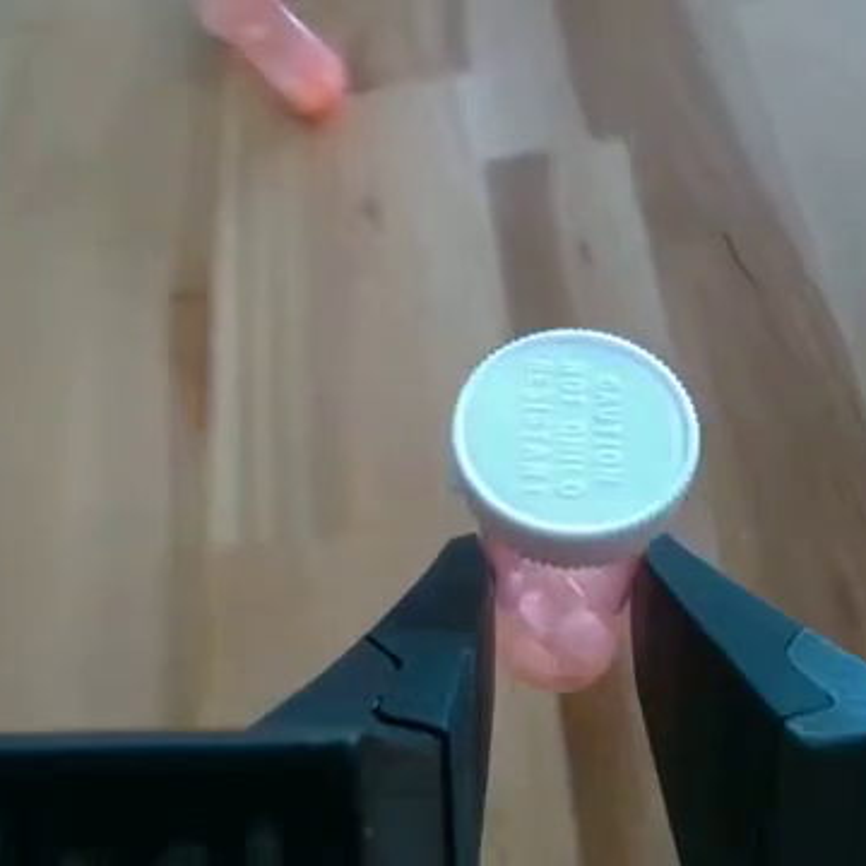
What's the depth to the pink bottle at pixel (301, 68) in m? Roughly is fine. Leave out the unit.

0.26

